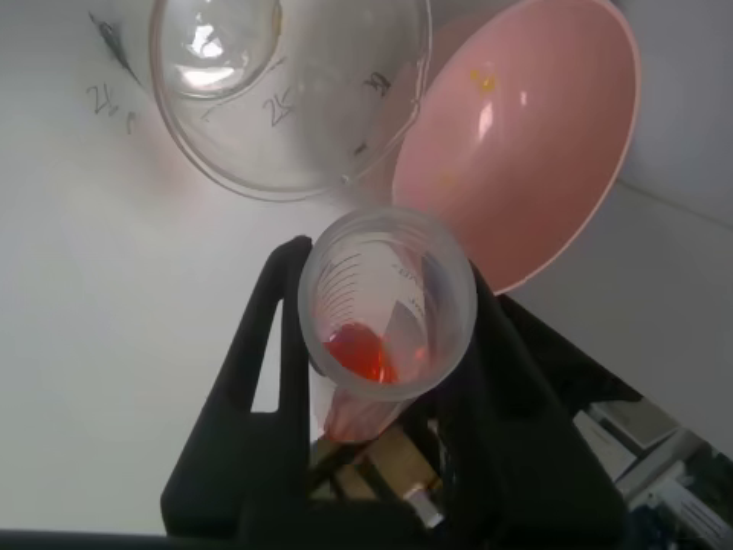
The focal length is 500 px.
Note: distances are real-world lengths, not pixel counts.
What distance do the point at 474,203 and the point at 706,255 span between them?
228mm

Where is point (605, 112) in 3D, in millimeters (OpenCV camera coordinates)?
(125, -86, 272)

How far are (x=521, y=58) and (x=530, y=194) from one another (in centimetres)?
7.7

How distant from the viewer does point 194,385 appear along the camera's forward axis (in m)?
0.30

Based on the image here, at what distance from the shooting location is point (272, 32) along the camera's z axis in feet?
0.72

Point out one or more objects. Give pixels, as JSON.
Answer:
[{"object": "red tube", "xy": [387, 312]}]

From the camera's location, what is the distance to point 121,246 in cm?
23.3

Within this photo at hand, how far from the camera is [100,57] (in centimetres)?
19.0

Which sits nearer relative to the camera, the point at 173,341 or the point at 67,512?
the point at 173,341

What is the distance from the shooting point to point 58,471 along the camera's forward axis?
27.7cm

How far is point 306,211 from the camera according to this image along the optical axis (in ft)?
0.92

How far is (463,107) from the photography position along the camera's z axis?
289 mm

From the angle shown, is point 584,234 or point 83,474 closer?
point 83,474

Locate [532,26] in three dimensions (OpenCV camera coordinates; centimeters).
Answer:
(7.8, -11.8, 24.2)

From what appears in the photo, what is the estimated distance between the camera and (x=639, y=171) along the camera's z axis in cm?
41.2

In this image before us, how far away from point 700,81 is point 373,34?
0.20 meters

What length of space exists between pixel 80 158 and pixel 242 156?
0.07 meters

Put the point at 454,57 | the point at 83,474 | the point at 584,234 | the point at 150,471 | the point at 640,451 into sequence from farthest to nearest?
the point at 640,451, the point at 584,234, the point at 150,471, the point at 83,474, the point at 454,57
